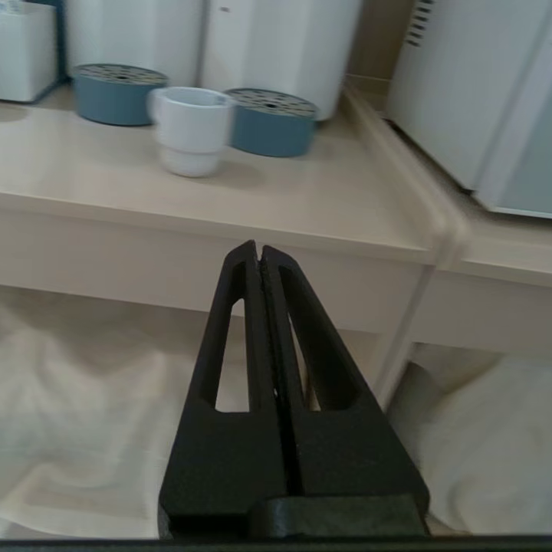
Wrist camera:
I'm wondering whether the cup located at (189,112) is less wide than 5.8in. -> Yes
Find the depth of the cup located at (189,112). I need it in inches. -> 18in
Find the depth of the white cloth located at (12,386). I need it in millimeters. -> 699mm
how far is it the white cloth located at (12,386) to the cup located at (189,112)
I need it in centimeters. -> 47cm
